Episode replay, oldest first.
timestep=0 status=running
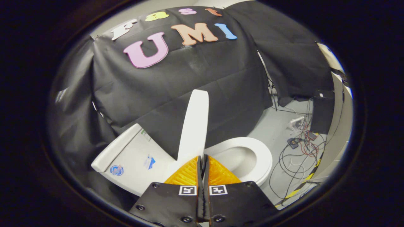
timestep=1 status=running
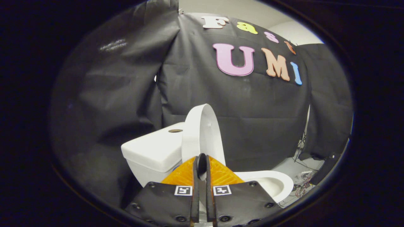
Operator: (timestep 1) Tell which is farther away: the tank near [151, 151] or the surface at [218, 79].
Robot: the surface at [218, 79]
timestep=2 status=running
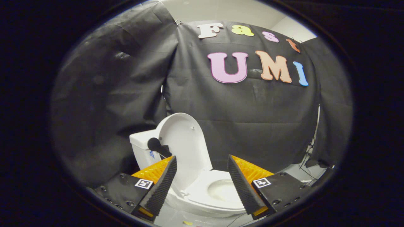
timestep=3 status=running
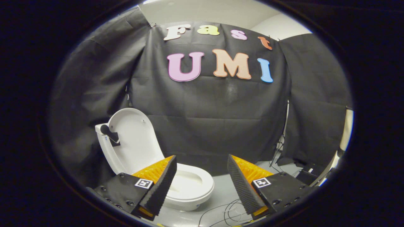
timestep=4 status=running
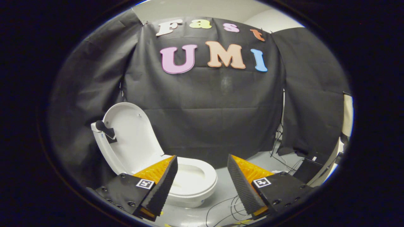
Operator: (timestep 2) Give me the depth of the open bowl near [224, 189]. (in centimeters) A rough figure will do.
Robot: ~41 cm
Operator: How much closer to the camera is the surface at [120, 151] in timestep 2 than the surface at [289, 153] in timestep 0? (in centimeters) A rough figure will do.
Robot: 21 cm
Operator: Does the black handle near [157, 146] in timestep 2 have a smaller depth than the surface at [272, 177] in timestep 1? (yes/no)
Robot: yes
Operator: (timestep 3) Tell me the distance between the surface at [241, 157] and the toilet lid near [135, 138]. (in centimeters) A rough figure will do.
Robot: ~91 cm
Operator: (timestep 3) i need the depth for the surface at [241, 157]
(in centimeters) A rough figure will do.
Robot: ~89 cm
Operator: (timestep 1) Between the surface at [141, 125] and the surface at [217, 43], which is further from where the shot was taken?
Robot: the surface at [217, 43]
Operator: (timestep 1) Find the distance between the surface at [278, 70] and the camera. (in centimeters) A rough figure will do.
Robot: ~61 cm
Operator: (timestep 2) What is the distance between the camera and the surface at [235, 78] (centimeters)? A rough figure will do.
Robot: ~69 cm
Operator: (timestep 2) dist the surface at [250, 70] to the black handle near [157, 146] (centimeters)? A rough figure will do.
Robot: ~79 cm
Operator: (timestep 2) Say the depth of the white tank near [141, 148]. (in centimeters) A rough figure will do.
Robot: ~28 cm
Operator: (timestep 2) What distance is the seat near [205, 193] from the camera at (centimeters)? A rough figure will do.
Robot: ~35 cm
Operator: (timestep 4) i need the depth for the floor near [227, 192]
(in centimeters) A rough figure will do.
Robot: ~58 cm
